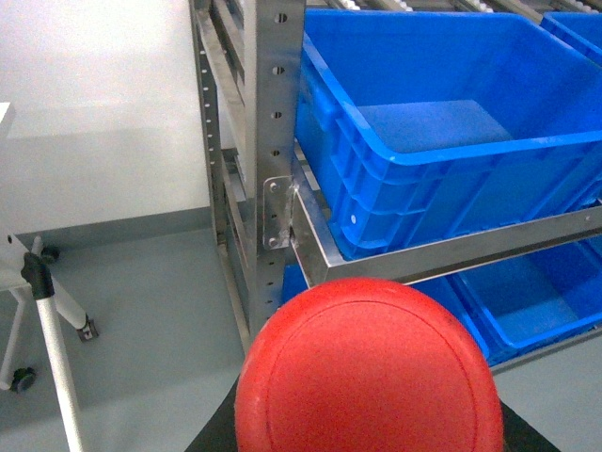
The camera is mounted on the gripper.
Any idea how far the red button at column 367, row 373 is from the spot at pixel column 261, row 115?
Close to 396 mm.
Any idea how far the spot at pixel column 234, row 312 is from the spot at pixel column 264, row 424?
Close to 1149 mm.
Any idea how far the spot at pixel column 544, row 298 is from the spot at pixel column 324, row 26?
Close to 1000 mm.
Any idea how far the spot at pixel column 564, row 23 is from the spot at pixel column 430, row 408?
Close to 904 mm.
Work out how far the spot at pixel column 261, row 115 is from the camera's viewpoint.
Estimated at 423 mm.
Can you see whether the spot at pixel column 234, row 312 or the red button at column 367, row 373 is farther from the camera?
The spot at pixel column 234, row 312, by depth.
